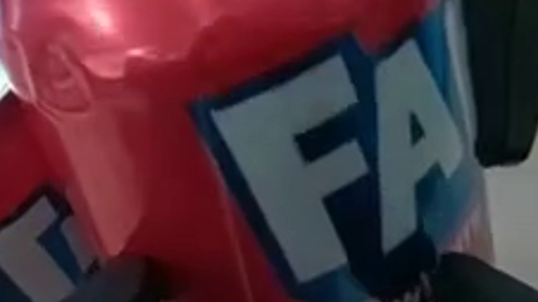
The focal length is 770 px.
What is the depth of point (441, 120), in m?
0.098
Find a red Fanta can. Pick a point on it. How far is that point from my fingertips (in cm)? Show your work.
Where the fingertips would meet: at (273, 292), depth ≈ 11.0 cm
Red Fanta can: at (234, 51), depth ≈ 8.5 cm
Forward = object depth − fingertip depth = 8.5 − 11.0 = -2.5 cm
Right of the fingertips ≈ -0.7 cm
Down from the fingertips ≈ -3.1 cm
Total distance = √(forward² + right² + down²) = √((-2.5)² + (-0.7)² + (-3.1)²) = 4.0 cm
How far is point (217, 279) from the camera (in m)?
0.100
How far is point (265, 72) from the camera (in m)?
0.086
